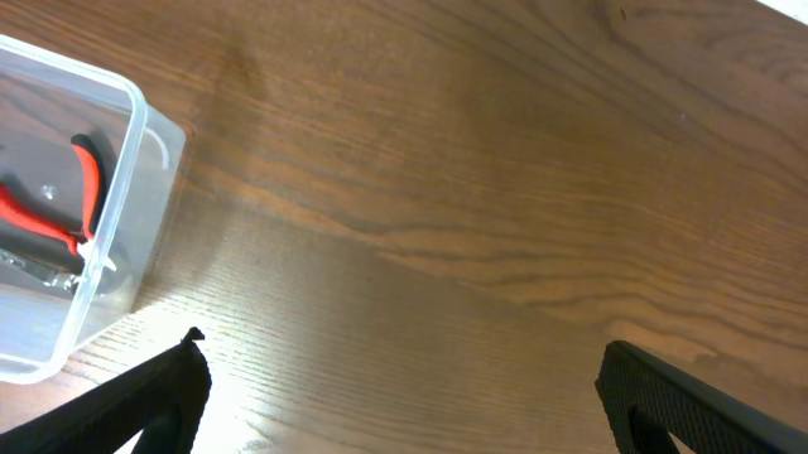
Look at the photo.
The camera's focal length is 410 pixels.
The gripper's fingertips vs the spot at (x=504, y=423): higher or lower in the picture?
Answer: higher
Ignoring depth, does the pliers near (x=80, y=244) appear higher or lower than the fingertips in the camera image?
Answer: higher
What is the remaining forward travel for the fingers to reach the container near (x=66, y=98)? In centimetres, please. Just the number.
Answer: 25.6
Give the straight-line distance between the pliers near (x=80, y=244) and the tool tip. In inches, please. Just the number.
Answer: 13.0
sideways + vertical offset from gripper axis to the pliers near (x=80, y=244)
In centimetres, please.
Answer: left 24.8 / down 7.2
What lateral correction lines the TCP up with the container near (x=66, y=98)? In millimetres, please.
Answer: left 263
